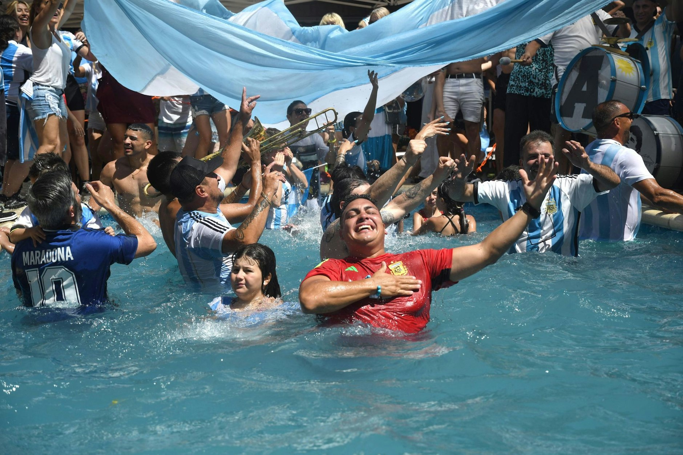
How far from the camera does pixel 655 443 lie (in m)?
3.04

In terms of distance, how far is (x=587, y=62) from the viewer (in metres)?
7.85

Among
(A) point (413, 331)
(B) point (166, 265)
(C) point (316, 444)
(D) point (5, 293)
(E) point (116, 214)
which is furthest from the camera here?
(B) point (166, 265)

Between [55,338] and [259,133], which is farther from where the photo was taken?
[259,133]

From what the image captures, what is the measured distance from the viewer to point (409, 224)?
30.5 feet

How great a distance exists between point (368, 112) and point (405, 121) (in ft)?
12.0

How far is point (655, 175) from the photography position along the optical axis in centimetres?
752

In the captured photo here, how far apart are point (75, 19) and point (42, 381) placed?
10.2m

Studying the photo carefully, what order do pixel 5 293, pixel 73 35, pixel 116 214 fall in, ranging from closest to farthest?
pixel 116 214 < pixel 5 293 < pixel 73 35

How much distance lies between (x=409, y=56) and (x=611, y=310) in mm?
2752

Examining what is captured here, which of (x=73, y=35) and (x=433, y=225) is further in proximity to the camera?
(x=73, y=35)

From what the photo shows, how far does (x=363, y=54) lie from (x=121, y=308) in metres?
3.12

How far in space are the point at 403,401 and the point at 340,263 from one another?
3.30ft

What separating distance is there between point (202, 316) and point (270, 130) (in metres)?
3.77

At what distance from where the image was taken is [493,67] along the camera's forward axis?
36.2ft

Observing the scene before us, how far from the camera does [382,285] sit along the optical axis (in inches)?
149

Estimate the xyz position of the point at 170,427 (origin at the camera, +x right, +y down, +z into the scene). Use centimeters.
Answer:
(-81, 95, 336)

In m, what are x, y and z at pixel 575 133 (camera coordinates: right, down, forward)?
(2.87, -1.16, 8.70)

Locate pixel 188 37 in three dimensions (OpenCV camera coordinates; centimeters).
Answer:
(-137, -170, 634)

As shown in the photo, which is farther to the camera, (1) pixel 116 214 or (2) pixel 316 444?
(1) pixel 116 214

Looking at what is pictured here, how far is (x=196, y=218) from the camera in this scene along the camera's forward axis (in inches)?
191

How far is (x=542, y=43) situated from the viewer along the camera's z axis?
344 inches

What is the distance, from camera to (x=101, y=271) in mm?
4625
